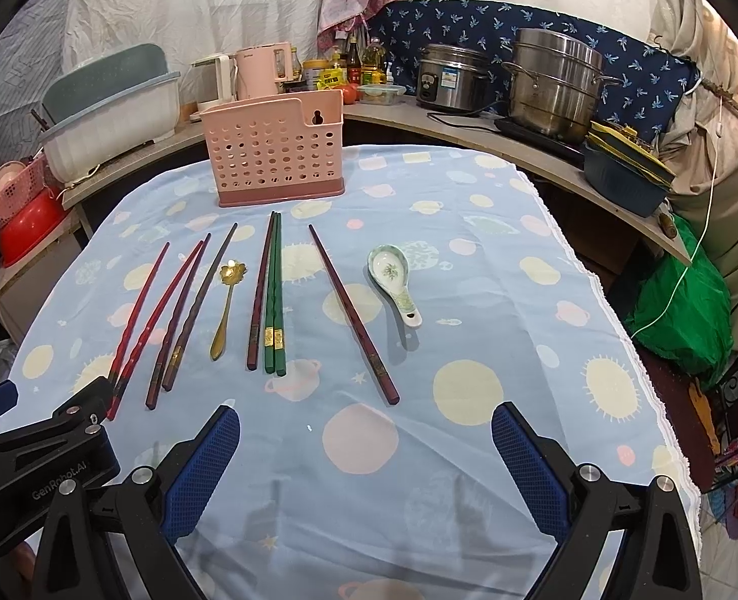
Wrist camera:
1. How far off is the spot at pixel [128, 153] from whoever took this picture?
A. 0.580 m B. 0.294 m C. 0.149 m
A. 0.580 m
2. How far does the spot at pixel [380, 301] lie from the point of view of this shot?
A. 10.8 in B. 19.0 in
A. 10.8 in
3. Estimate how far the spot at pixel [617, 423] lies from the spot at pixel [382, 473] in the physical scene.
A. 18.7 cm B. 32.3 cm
A. 18.7 cm
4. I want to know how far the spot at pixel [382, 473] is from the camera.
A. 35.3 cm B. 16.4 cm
B. 16.4 cm
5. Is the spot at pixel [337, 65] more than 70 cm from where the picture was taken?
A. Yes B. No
A. Yes
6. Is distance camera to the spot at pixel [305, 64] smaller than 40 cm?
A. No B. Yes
A. No
